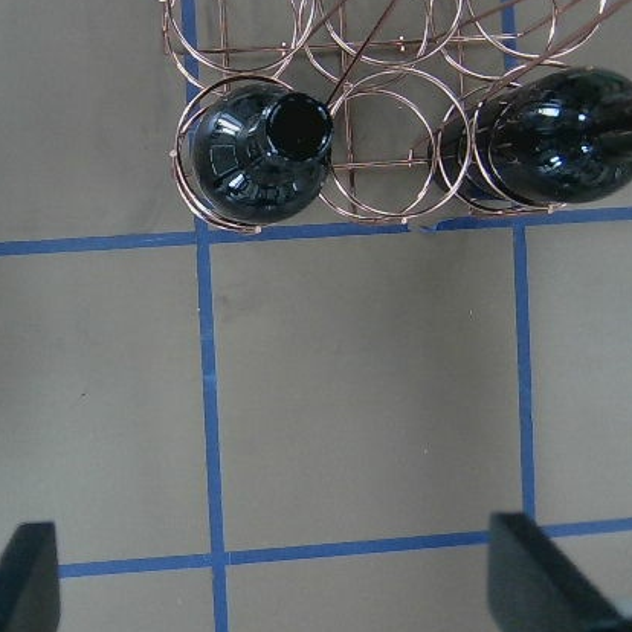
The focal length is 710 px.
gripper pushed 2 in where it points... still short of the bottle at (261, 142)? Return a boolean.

True

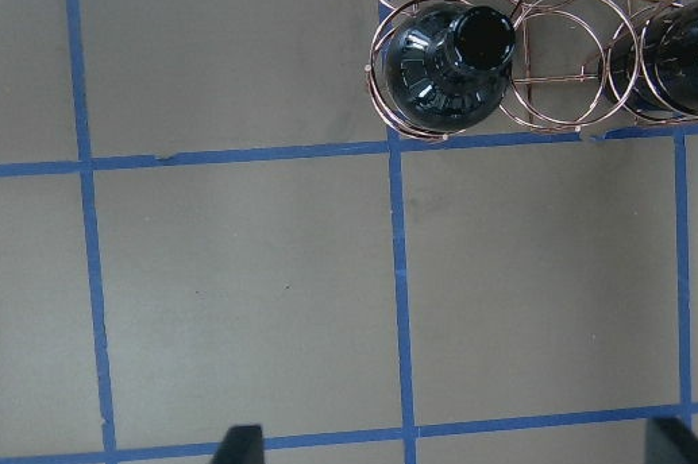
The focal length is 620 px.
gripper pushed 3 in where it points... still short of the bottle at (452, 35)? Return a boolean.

True

